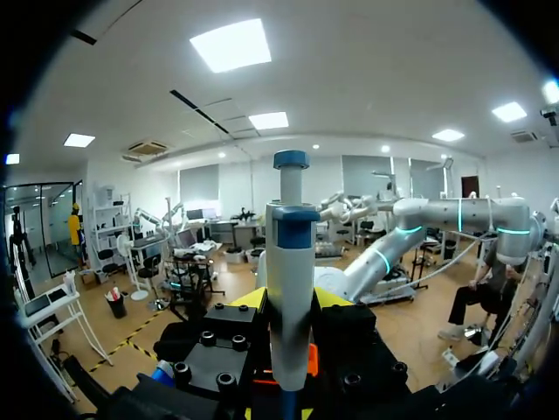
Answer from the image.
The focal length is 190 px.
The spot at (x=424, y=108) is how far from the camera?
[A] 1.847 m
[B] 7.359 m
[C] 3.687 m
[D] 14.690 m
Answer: A
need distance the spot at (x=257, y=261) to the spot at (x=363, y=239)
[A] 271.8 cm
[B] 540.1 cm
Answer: A
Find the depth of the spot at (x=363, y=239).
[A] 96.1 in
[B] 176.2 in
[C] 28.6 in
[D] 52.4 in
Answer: B
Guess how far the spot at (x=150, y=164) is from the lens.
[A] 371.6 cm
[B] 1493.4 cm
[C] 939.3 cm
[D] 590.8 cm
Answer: A
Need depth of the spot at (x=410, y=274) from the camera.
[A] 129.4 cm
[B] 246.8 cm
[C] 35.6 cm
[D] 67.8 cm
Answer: B
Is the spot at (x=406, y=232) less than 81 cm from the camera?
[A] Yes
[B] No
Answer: A
